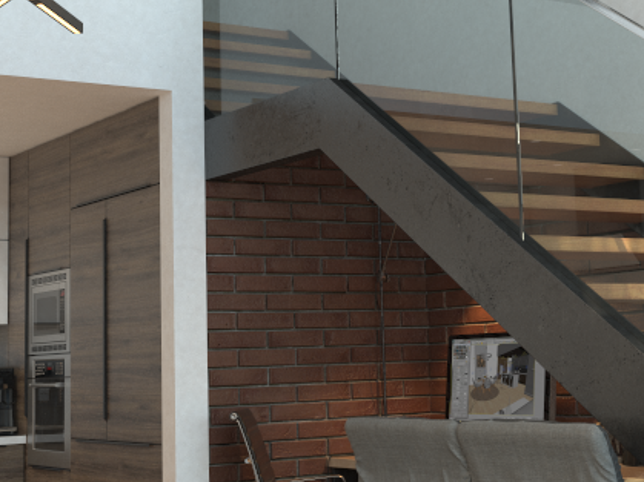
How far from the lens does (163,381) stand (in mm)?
6047

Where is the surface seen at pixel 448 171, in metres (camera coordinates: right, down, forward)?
(0.43, -0.24, 4.67)

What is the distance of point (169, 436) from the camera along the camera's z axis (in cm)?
598

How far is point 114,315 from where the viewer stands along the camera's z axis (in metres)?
6.52

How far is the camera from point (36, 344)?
7374mm

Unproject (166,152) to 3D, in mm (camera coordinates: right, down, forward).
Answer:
(-689, -395, 6093)

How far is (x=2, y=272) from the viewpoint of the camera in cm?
774

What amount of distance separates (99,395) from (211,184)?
1.25 metres

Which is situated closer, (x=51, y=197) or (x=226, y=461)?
(x=226, y=461)

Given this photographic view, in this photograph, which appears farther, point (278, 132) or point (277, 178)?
point (277, 178)

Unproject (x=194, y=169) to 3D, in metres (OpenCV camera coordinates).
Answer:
(-0.57, -0.32, 6.09)

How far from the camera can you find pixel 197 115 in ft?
20.1

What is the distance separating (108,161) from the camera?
6.64 metres

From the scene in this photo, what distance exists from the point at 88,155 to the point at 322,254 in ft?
4.39

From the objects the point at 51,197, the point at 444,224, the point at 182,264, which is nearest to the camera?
the point at 444,224

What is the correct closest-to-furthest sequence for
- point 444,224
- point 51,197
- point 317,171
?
point 444,224 < point 317,171 < point 51,197

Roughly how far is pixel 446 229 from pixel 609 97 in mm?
833

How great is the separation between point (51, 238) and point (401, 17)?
2.98 meters

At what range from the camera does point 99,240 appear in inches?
264

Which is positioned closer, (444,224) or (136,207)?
(444,224)

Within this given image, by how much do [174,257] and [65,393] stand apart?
1.38 meters

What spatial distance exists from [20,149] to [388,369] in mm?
2494

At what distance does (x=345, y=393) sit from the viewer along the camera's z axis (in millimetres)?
6409
